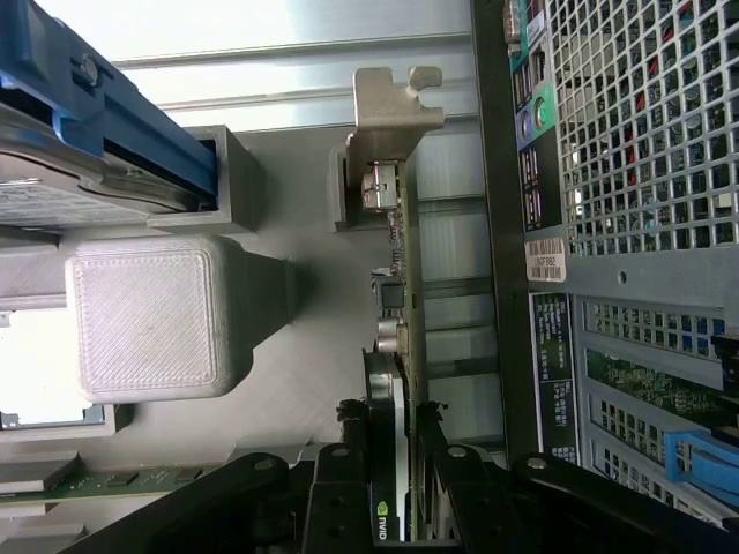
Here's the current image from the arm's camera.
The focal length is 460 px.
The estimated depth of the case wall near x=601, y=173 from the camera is 14.1 cm.
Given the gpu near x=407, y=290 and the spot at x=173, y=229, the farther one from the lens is the spot at x=173, y=229.
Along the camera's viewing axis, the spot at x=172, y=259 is 7.7 cm out.
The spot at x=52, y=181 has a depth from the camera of 11.3 cm.
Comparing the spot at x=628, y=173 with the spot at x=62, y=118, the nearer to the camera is the spot at x=62, y=118.
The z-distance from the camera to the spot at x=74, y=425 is 20.3 cm.
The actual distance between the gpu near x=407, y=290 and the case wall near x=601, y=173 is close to 7.1 cm.
